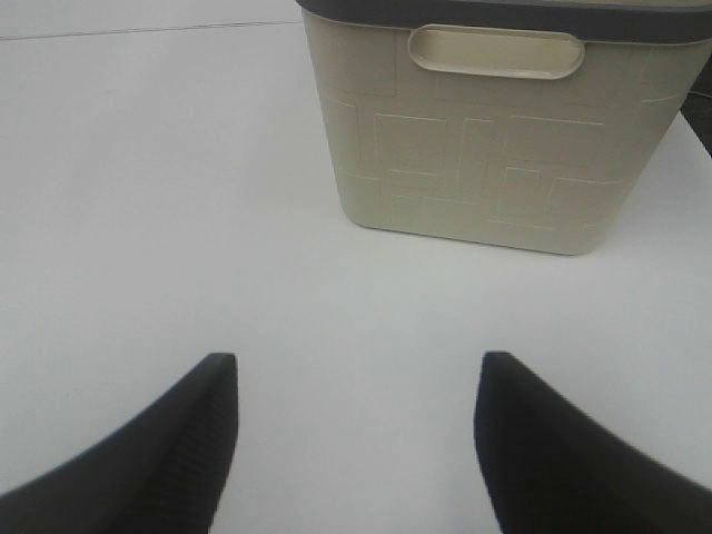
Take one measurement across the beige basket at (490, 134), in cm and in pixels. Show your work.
Actual size ≈ 21.3 cm
Edges: (325, 127), (669, 127)
Apparent size = 669 - 325 = 344 px
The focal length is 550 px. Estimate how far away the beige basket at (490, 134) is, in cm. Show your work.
Distance from the camera = focal length · actual size / apparent size = 550 · 21.3 / 344 = 34.1 cm
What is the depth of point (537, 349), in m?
0.396
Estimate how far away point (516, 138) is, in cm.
35.0
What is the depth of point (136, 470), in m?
0.073
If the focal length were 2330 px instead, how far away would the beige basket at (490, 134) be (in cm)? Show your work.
Distance from the camera = focal length · actual size / apparent size = 2330 · 21.3 / 344 = 144.3 cm
